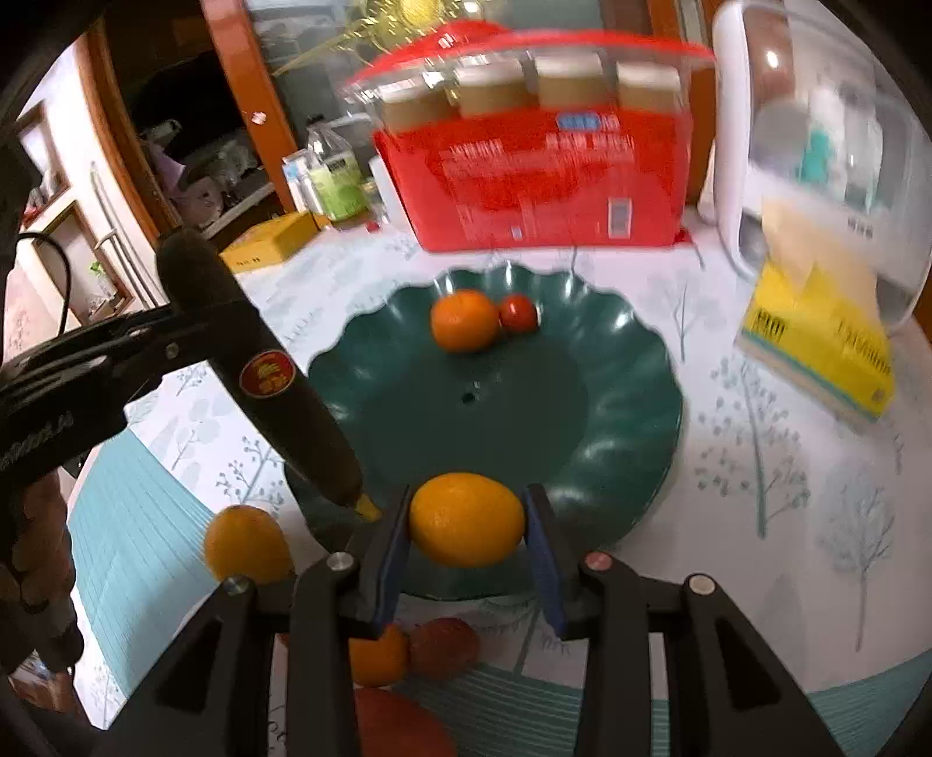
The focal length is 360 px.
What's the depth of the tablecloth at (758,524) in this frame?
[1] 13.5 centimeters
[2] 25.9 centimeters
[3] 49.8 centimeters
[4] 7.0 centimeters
[1] 13.5 centimeters
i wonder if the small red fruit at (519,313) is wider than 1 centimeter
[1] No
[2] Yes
[2] Yes
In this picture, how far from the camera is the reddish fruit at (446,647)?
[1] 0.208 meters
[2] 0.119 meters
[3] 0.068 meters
[2] 0.119 meters
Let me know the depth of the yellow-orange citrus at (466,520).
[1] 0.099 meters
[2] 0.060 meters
[1] 0.099 meters
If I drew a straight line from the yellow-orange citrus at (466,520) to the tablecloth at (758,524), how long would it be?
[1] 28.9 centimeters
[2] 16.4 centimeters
[2] 16.4 centimeters
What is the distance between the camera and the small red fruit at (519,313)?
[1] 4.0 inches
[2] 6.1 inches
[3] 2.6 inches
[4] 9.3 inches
[4] 9.3 inches
